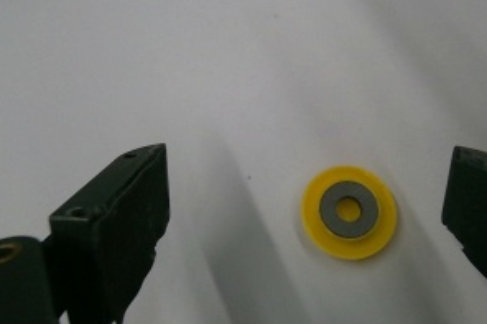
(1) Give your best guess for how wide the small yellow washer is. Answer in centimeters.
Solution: Approximately 3.0 cm
